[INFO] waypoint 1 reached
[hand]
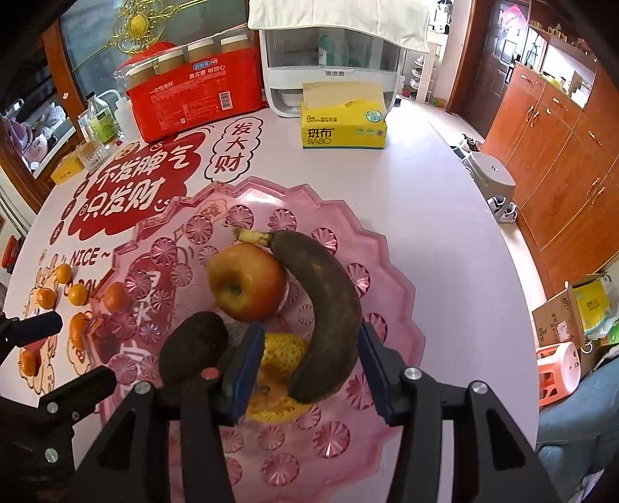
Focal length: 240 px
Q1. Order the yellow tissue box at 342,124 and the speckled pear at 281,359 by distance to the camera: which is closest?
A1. The nearer one is the speckled pear.

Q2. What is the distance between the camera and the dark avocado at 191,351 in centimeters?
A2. Its depth is about 14.7 cm.

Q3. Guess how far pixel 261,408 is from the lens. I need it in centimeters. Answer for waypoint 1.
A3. It's roughly 12.5 cm from the lens.

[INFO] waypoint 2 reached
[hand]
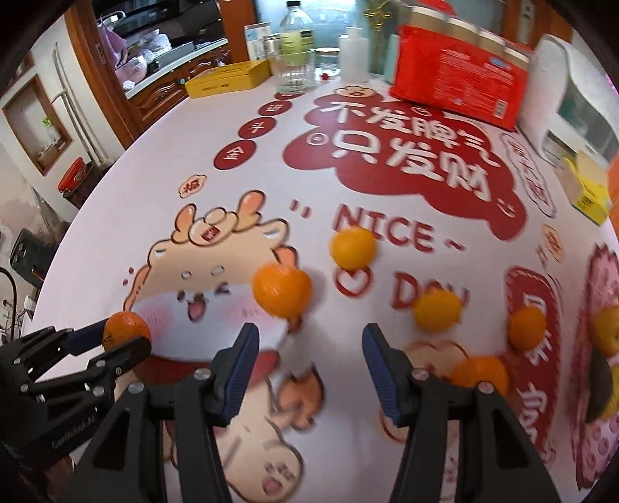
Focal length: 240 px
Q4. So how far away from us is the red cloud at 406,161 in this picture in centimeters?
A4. 23.8 cm.

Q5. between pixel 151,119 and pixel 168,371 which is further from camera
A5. Pixel 151,119 is more distant.

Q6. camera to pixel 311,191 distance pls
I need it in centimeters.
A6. 22.2 cm.

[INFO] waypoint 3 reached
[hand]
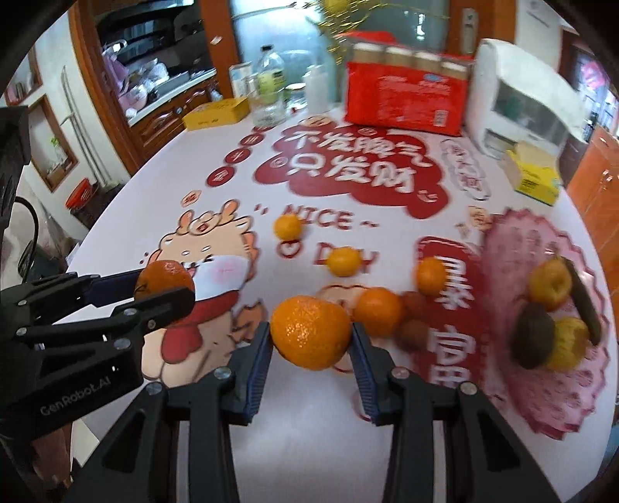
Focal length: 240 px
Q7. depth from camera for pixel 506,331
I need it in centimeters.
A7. Roughly 19.3 cm from the viewpoint.

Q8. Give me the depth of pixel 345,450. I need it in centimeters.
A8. 15.7 cm, roughly.

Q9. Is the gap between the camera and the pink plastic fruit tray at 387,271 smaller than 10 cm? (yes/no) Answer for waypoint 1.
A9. no

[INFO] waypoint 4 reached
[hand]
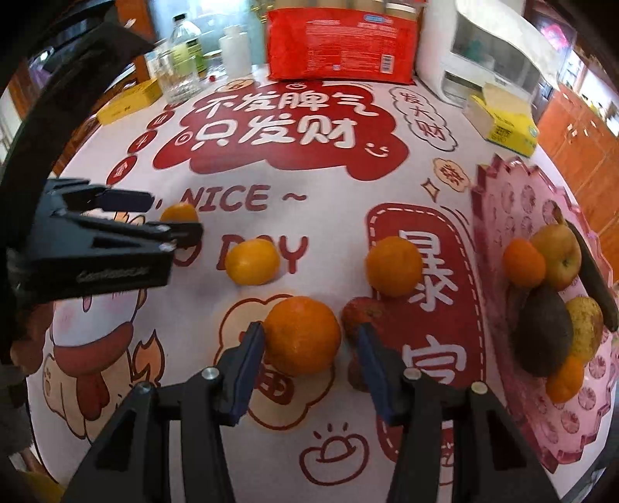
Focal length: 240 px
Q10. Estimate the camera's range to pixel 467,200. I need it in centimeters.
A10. It's 20.3 cm away.

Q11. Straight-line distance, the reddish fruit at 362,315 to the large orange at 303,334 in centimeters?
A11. Estimated: 3.7 cm.

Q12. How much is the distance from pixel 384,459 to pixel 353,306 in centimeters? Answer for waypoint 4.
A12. Just about 10.8 cm.

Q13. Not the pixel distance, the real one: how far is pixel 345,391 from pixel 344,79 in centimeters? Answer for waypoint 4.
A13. Just about 47.7 cm.

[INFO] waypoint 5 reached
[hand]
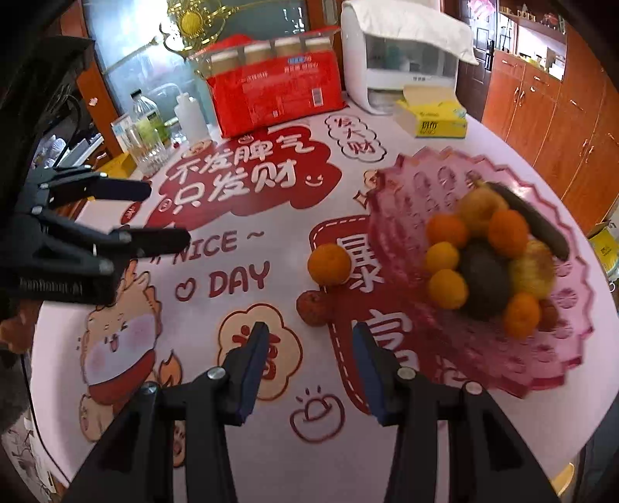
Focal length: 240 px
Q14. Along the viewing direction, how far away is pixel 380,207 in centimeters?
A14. Looks like 18.4 cm.

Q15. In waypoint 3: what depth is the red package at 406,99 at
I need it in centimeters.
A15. Roughly 36.9 cm.

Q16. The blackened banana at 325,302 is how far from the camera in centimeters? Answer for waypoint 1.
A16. 15.3 cm, roughly.

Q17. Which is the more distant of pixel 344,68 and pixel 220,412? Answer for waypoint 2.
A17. Pixel 344,68 is deeper.

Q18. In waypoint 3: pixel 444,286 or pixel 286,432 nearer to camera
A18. Looks like pixel 286,432.

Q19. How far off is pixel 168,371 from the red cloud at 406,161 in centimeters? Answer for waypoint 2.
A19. Looks like 31.7 cm.

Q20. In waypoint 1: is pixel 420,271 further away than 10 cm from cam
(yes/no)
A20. yes

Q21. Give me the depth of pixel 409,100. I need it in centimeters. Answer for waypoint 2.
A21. 31.0 cm, roughly.

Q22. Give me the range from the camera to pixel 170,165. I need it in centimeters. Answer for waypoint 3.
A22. Looks like 43.3 cm.

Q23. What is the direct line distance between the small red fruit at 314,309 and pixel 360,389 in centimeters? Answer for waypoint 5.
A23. It's about 7.7 cm.

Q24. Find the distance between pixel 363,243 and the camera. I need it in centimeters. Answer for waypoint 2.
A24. Its depth is about 16.2 cm.

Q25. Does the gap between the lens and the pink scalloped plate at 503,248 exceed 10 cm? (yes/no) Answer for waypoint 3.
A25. yes

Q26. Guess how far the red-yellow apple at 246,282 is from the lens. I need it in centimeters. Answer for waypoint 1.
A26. That's 16.3 cm.

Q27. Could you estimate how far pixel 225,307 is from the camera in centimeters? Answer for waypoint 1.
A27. Approximately 17.3 cm.

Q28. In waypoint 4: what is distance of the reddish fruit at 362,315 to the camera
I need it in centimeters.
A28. Roughly 12.8 cm.

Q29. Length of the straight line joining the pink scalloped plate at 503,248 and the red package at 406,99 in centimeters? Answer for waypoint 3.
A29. Roughly 36.4 cm in a straight line.

